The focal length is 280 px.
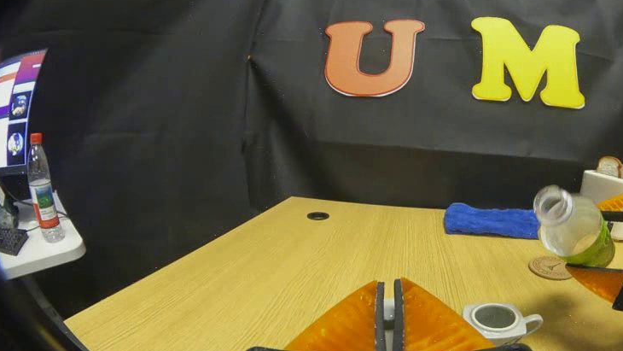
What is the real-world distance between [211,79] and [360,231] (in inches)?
25.82

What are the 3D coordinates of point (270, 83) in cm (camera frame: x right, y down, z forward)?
(-14.5, -33.1, 83.5)

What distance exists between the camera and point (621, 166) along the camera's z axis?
0.295 meters

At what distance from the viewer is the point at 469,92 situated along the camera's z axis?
22.92 inches

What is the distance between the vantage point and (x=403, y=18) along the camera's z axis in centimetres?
66.1

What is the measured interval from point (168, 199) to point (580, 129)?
3.837ft

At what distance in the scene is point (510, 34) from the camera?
49.7 cm

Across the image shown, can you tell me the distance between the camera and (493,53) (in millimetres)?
532

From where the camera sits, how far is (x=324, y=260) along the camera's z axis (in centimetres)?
41.0

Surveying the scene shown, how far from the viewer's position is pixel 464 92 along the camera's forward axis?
58.9 centimetres

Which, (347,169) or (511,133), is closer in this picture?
(511,133)

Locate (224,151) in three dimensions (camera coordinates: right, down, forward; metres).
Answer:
(-0.277, -0.082, 0.829)

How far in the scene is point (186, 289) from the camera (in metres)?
0.310

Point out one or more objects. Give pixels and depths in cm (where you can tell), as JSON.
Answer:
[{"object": "monitor", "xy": [12, 109]}, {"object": "round coaster", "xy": [550, 267], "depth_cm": 27.8}, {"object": "wooden table", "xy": [250, 275], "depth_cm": 36.3}, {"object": "white teapot", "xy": [500, 319], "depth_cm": 15.9}, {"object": "blue cloth", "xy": [489, 221], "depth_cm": 48.1}, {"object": "white toaster", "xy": [613, 186], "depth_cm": 29.6}]

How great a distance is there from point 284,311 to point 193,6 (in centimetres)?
91.4

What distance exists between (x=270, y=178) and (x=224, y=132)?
0.742 ft

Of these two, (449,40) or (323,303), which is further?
(449,40)
